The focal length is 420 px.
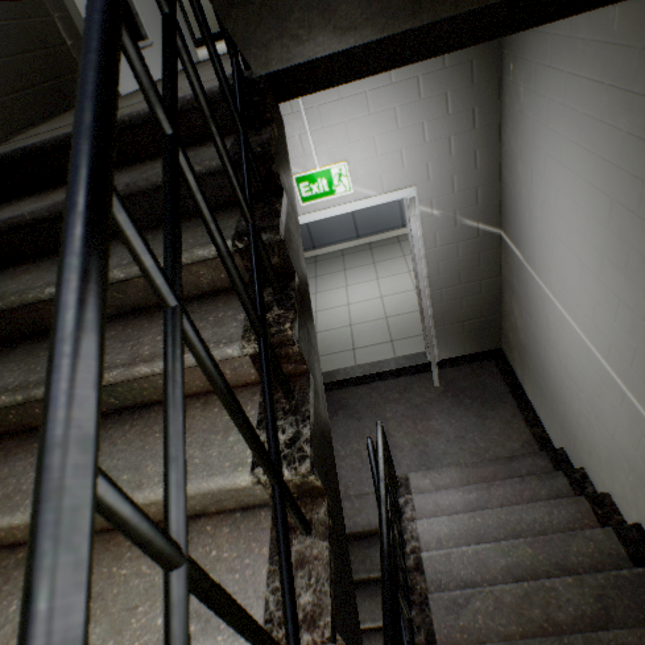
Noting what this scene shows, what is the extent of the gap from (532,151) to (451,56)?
3.07 ft

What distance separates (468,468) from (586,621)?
1.54 metres

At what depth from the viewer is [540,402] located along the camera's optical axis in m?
3.96

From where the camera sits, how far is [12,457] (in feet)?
4.39

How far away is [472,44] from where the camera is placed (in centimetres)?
170

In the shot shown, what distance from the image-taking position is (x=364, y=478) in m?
4.07

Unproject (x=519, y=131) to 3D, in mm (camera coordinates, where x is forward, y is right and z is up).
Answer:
(3068, 1433, 1395)

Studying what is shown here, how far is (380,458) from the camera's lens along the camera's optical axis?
2549 mm

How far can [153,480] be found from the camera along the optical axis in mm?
1122

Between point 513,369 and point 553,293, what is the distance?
5.55ft

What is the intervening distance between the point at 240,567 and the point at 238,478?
225 mm

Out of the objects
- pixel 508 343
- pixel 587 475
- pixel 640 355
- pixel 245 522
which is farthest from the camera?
pixel 508 343

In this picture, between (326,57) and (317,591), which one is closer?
(317,591)

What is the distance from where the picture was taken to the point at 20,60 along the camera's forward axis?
2.49 metres

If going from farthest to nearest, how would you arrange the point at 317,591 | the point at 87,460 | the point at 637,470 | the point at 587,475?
1. the point at 587,475
2. the point at 637,470
3. the point at 317,591
4. the point at 87,460

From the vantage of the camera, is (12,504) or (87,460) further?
(12,504)

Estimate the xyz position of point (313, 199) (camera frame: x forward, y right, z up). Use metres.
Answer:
(3.71, -0.08, 1.08)

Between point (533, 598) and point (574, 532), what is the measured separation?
0.58 m

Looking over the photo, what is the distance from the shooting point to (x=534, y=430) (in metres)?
3.99

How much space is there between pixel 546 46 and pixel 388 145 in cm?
130

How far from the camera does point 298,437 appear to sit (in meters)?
1.11

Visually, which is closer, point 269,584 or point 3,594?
point 269,584

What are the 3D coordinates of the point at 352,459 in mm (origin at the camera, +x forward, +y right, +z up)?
(4256, 304, -1381)
